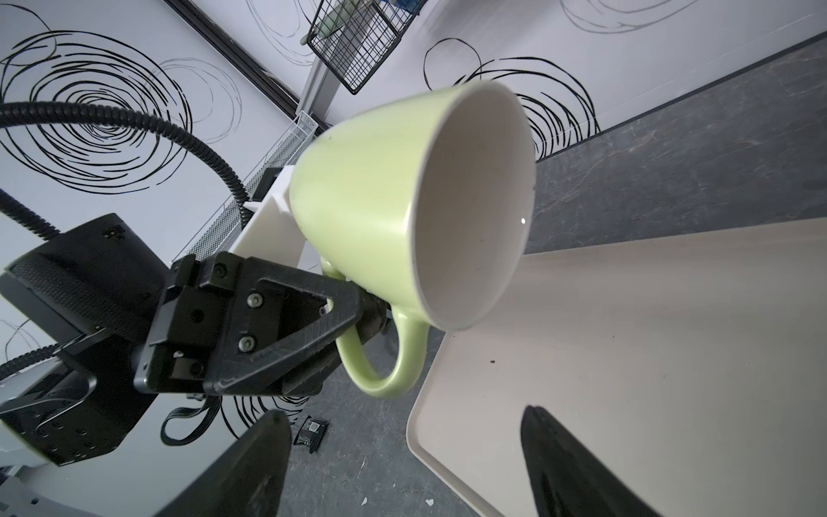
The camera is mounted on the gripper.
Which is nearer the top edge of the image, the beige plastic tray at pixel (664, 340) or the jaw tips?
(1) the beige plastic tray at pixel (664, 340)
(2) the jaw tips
1

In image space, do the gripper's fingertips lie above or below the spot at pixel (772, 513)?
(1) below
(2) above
2

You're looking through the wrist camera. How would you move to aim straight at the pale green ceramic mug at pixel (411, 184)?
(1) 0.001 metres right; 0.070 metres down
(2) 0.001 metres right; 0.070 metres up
2

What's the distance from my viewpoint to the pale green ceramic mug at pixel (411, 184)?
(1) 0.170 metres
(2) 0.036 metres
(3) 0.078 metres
3

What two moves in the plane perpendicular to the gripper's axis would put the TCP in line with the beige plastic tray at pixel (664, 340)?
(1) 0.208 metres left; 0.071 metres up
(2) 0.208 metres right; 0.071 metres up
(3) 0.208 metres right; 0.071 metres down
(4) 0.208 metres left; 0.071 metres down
3

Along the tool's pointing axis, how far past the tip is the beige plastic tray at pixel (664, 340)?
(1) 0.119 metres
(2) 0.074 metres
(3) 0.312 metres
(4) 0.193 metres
1

